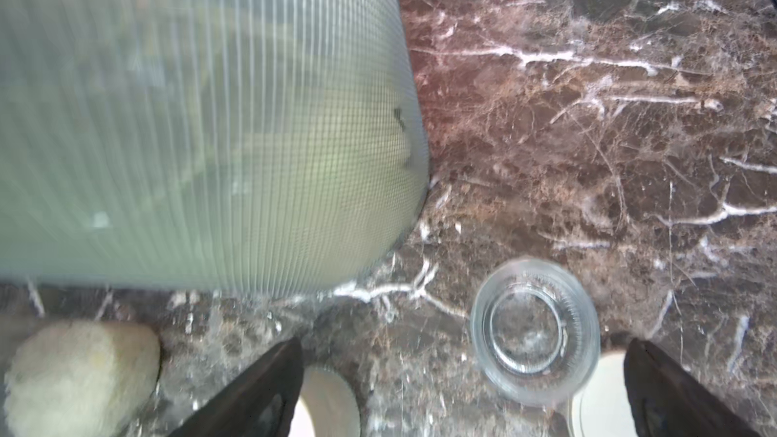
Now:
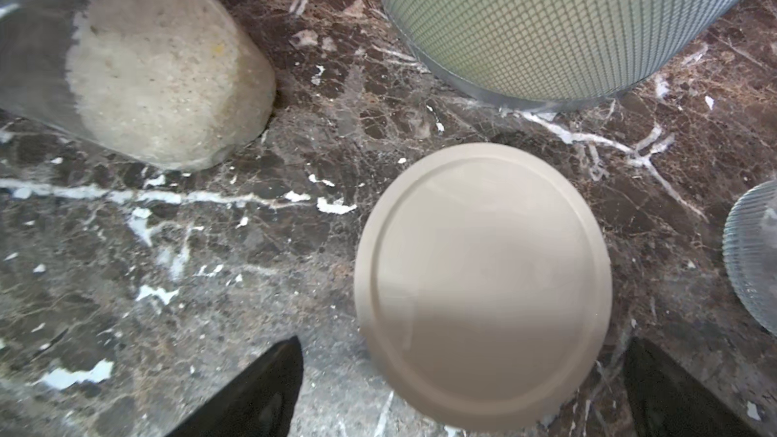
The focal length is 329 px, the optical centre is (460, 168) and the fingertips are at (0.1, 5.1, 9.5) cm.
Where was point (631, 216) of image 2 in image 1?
[418, 338]
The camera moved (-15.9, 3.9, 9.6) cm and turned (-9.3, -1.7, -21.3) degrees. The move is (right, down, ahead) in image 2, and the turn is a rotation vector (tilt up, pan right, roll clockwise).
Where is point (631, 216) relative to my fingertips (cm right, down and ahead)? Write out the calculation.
In image 1: (418, 338)
Lens distortion: small
With the camera's turn undone = (418, 338) rotated by (9.3, 1.7, 21.3) degrees = (384, 253)
Shift in x = 384 - 631 = -247 px
Pixels from centre = 384 - 460 = -76 px
Depth = (focal length × move right - pixels from centre × move ahead) / shift = (329 × (-15.9) - (-76) × 9.6) / (-247) = (-5231.1 - (-729.6)) / (-247) = -4501.5 / (-247) = 18.2 cm
Right of the camera ≈ 9.5 cm
Down from the camera ≈ 2.5 cm
Offset = (right, down, depth) - fingertips = (9.5, 2.5, 18.2) - (0.1, 5.1, 9.5) = (9.4, -2.6, 8.7) cm
Between the fingers? no
